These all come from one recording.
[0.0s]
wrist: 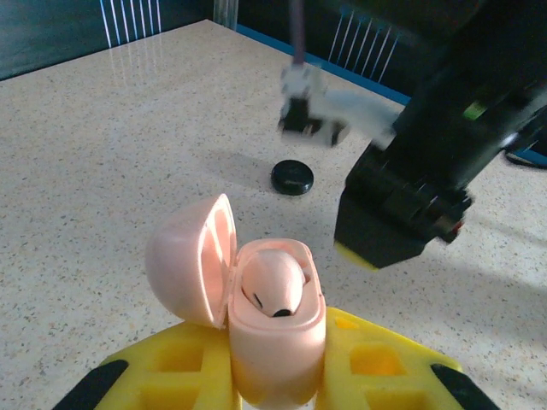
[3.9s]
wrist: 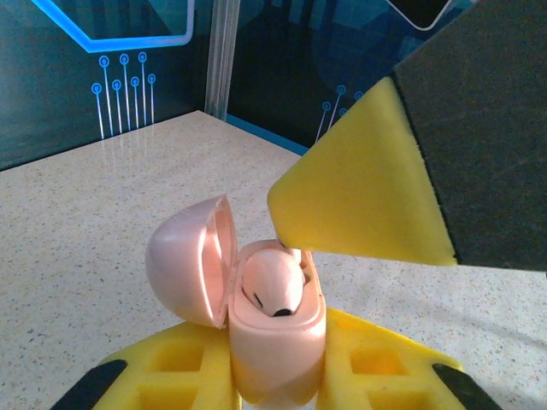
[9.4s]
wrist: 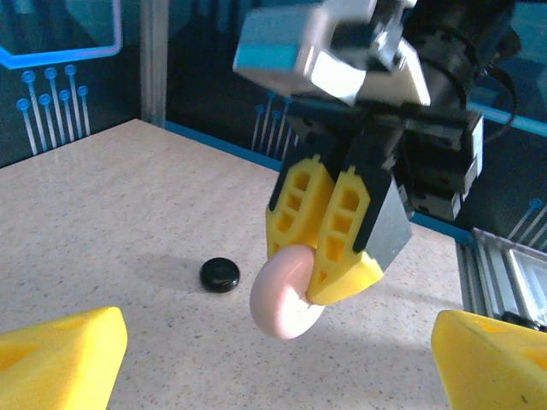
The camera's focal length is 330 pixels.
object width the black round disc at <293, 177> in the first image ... 1.9 in
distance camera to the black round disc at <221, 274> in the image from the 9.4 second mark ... 15.6 in
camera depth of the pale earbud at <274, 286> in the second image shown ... 2.6 in
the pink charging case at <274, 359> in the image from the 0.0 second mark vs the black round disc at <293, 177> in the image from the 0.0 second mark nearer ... The pink charging case
